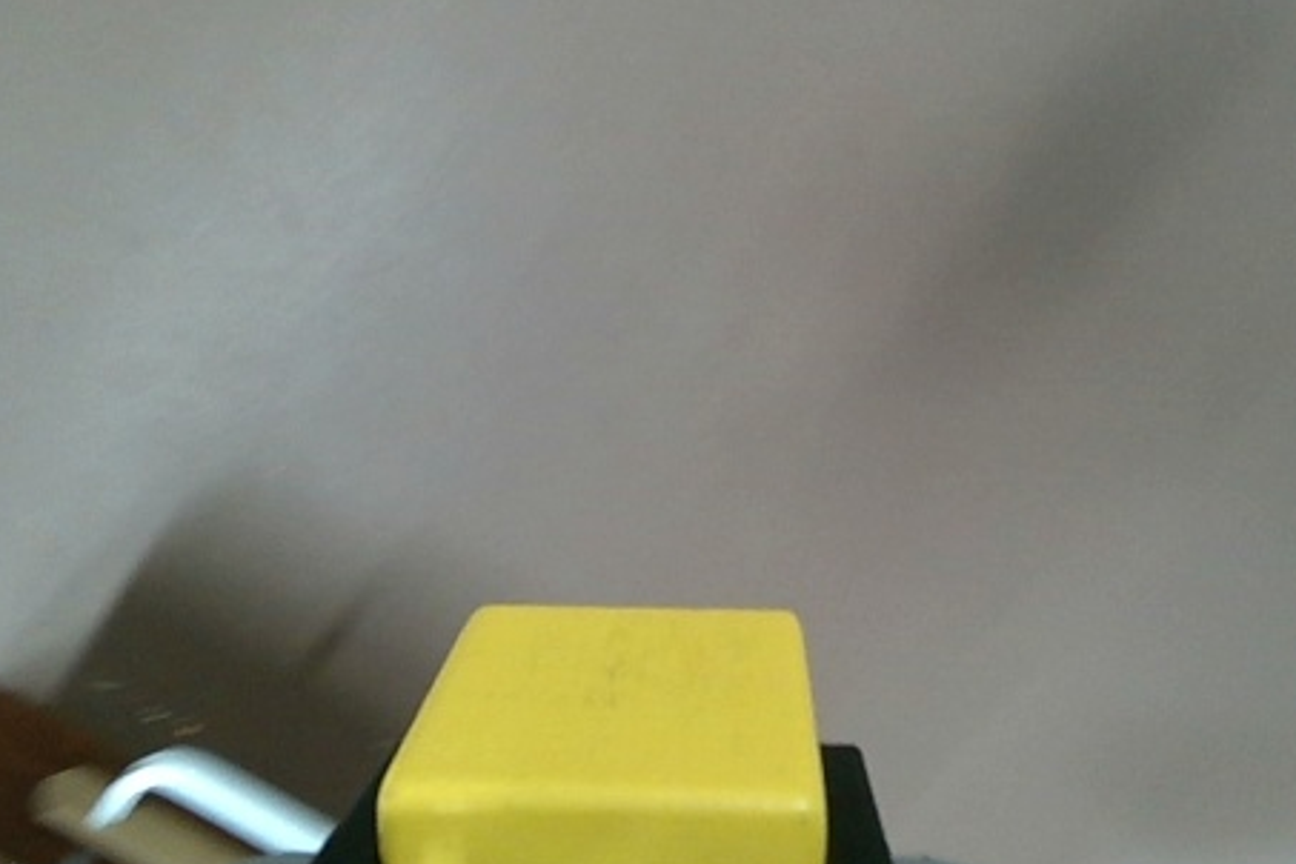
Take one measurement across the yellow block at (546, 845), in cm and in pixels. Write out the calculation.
Actual size: about 4.8 cm
Endpoints: (381, 845), (822, 845)
Size in pixels = 822 - 381 = 441 px
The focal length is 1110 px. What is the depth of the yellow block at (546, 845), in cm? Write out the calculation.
Depth = focal length * actual size / size in pixels = 1110 * 4.8 / 441 = 12.1 cm
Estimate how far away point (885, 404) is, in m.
0.53
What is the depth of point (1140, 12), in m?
0.49
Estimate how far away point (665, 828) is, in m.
0.12
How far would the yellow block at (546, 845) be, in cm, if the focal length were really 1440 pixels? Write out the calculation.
Depth = focal length * actual size / size in pixels = 1440 * 4.8 / 441 = 15.7 cm
